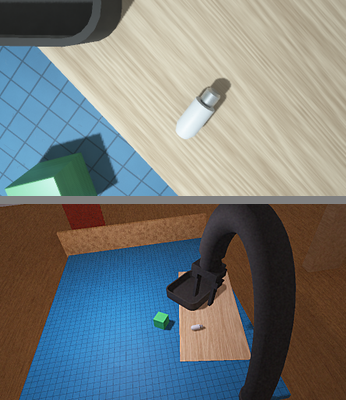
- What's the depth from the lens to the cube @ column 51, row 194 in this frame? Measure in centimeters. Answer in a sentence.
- I'd say 26.3 cm.
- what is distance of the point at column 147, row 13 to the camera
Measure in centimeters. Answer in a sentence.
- It's 25.6 cm away.
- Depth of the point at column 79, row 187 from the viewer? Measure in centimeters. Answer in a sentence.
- The camera is 28.8 cm from the point at column 79, row 187.
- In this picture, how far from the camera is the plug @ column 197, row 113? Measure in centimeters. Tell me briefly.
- Roughly 25.0 cm from the viewpoint.
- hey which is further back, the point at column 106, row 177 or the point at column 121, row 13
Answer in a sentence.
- The point at column 106, row 177 lies farther out.
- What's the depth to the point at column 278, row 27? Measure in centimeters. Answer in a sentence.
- The depth is 23.9 cm.
